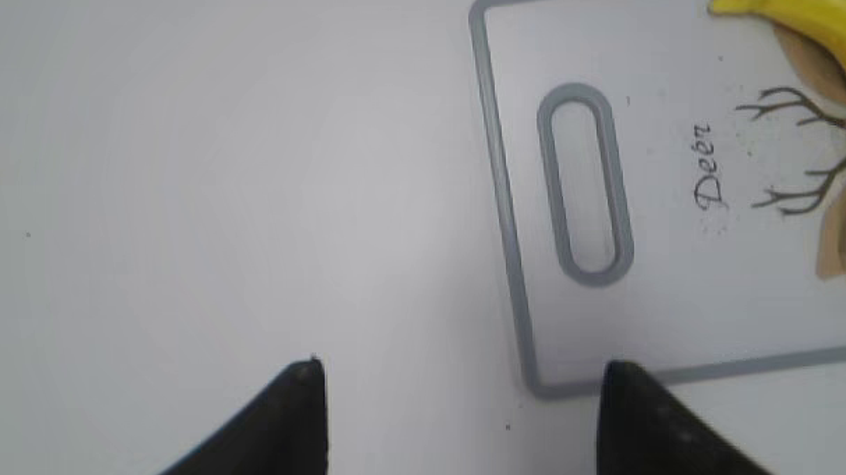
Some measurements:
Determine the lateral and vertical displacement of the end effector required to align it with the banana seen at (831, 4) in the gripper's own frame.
right 182 millimeters; up 59 millimeters
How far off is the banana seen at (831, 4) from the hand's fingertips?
316 millimeters
